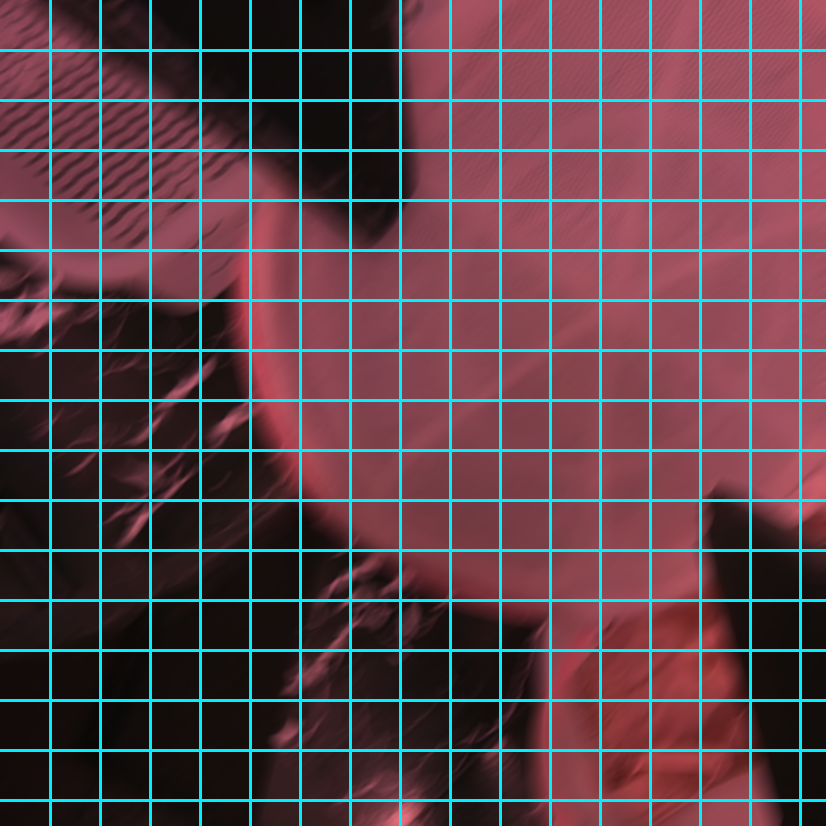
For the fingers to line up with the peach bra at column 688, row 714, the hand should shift 76 mm right.
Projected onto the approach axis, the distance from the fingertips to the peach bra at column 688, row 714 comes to 6 mm.
